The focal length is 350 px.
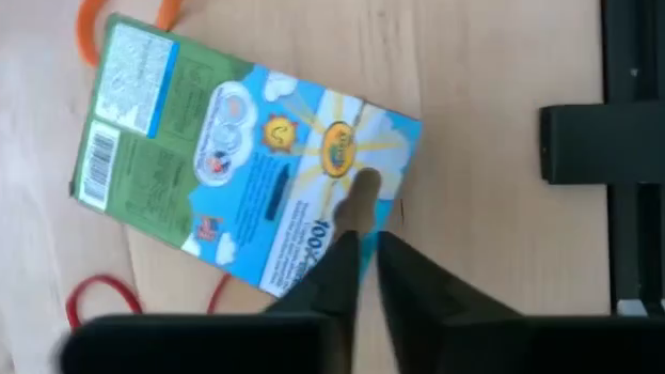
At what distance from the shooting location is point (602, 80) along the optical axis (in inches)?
4.35

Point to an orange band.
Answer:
(126, 8)

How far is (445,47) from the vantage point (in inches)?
4.73

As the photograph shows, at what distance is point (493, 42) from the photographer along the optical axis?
0.382 ft

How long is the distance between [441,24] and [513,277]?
9.4 cm

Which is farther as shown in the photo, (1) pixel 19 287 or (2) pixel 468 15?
(1) pixel 19 287

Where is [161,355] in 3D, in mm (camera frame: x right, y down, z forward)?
(-18, 17, 35)

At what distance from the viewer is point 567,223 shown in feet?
0.39

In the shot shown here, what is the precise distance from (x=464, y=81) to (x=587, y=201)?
5.8 cm

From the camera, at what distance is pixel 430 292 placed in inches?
2.58

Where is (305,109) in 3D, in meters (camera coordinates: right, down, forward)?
(-0.008, -0.024, 0.108)

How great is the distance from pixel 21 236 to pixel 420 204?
201mm

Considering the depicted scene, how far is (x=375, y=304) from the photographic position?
0.14m

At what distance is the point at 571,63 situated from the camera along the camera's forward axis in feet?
0.37

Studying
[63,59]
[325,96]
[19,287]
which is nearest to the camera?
[325,96]

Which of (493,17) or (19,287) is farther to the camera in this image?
(19,287)

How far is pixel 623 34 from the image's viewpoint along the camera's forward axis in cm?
10.8

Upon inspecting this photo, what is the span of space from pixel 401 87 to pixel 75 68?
5.82 inches
